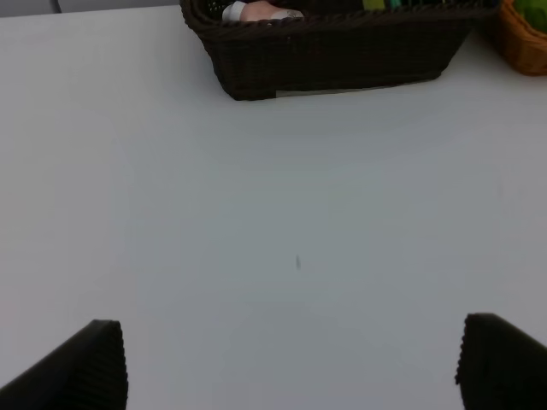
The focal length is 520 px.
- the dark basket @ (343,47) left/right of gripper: right
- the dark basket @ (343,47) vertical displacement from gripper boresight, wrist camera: up: 1.0 inches
